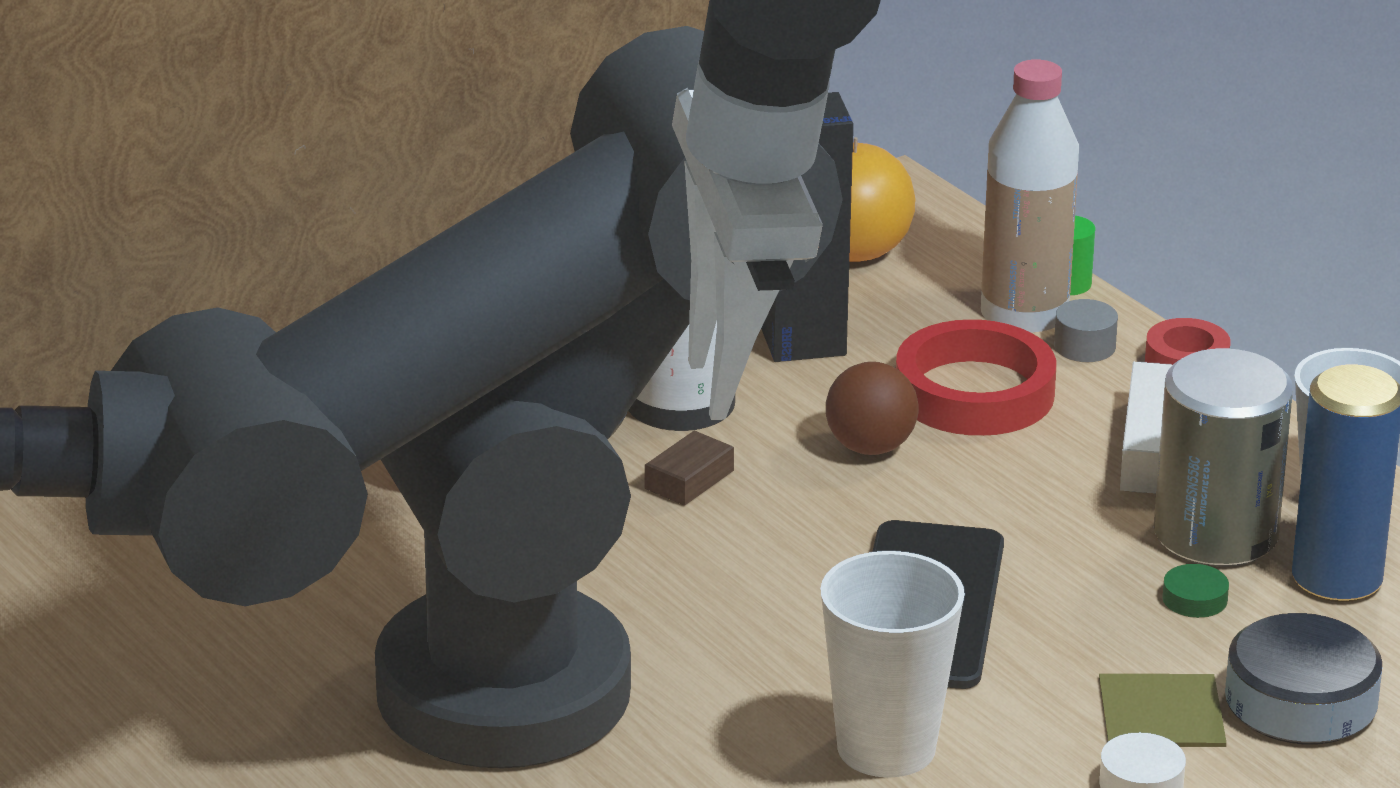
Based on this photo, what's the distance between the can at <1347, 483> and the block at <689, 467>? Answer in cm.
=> Roughly 40 cm.
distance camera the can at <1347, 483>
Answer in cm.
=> Roughly 237 cm.
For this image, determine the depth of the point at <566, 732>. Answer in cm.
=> Roughly 227 cm.
